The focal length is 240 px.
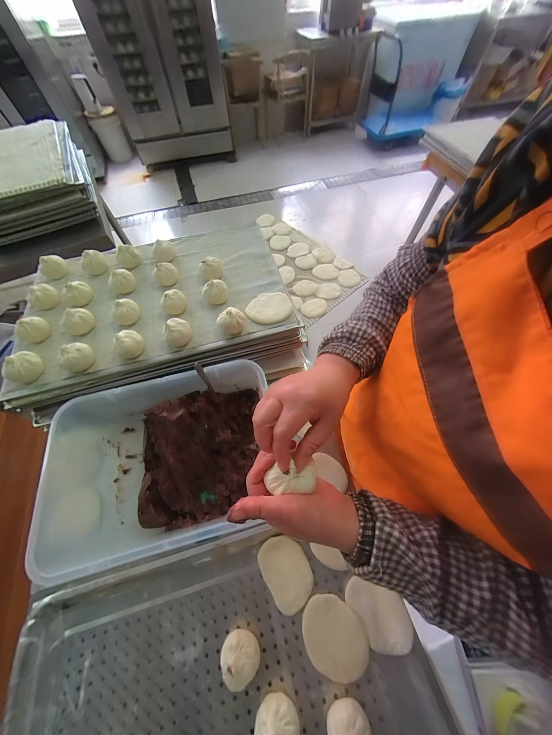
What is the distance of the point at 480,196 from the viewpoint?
17.8 centimetres

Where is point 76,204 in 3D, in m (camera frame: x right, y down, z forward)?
(-0.711, -0.581, 0.838)

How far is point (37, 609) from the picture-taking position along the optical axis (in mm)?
388

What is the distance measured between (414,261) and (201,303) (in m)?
0.427

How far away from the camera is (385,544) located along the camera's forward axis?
215 millimetres

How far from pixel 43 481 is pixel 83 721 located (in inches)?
13.71

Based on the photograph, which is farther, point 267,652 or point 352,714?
point 267,652

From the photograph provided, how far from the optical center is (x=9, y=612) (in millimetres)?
668

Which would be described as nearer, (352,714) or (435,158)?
(352,714)

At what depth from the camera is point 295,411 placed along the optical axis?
0.727ft

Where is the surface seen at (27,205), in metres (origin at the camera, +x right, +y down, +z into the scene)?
(-0.831, -0.545, 0.787)

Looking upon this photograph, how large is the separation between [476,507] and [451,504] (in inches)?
1.07

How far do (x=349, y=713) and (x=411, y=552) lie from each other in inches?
12.19

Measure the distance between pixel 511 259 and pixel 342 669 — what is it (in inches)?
21.67

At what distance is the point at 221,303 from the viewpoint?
537mm

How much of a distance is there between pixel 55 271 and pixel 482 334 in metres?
0.845

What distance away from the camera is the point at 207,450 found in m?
0.475

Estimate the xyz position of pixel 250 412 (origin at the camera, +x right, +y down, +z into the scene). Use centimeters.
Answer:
(-5.6, 10.0, 52.0)

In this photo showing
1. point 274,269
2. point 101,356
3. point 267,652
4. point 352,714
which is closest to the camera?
point 352,714

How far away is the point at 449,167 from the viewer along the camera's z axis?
46.34 inches

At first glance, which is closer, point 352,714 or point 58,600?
point 352,714

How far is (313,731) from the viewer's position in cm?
32.0

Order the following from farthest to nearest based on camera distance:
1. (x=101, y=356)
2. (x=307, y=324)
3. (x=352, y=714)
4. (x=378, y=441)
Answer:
(x=307, y=324) → (x=101, y=356) → (x=352, y=714) → (x=378, y=441)
